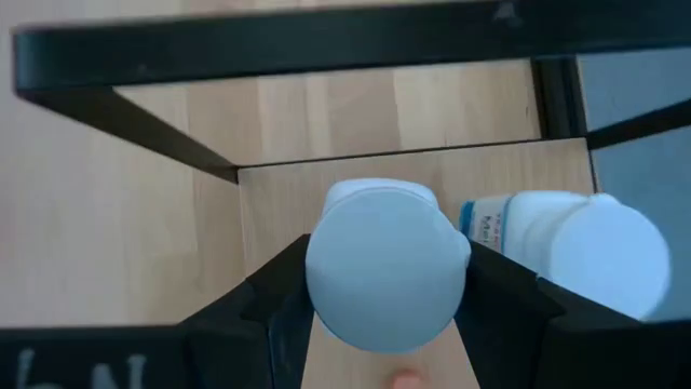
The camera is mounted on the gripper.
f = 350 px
Someone named the side of the blue label at pixel (489, 223) that the white medicine bottle at pixel (383, 265) is on and got it wrong. Which side did they name, right or left?
right
Relative to the blue label at pixel (489, 223), is a leftward gripper move in the camera view a move toward or away from it?
away from
If the white medicine bottle at pixel (383, 265) were put where the blue label at pixel (489, 223) is and the blue label at pixel (489, 223) where the white medicine bottle at pixel (383, 265) is, would the blue label at pixel (489, 223) be moving away from the camera?
no
